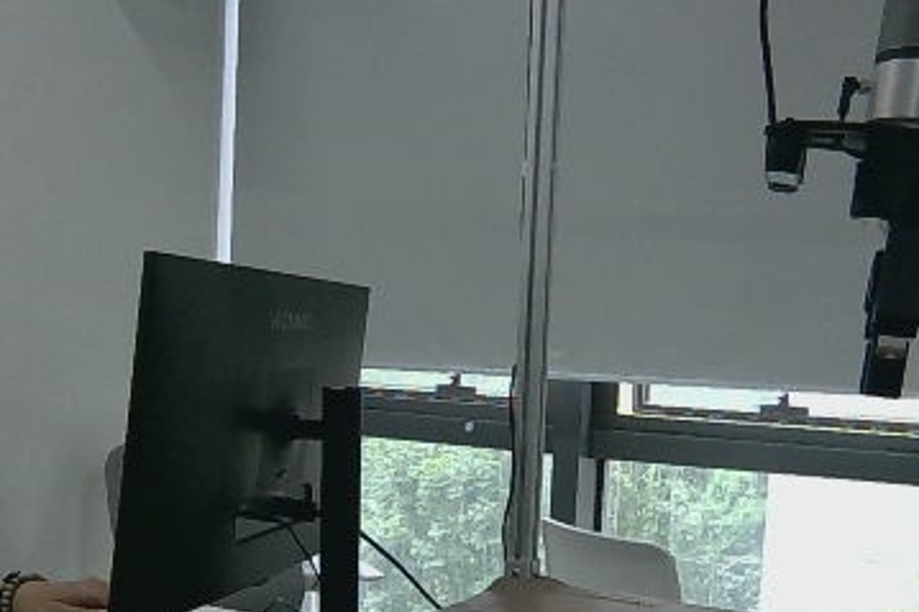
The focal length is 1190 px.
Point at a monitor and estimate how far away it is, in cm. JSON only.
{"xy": [241, 410], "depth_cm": 112.6}
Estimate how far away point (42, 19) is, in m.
2.227
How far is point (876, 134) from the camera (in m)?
0.752
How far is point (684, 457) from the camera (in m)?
2.741
